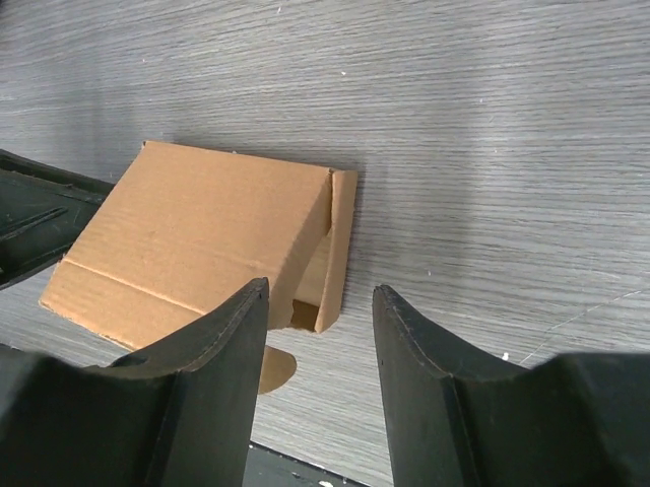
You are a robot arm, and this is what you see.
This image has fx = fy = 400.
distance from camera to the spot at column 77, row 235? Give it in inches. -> 9.0 in
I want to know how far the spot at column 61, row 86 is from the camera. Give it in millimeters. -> 300 mm
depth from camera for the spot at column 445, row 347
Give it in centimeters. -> 8.6 cm
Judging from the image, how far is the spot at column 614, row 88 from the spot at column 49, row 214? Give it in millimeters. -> 277 mm
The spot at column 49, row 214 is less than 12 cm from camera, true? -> no
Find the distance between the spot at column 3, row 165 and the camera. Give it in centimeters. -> 22.9 cm
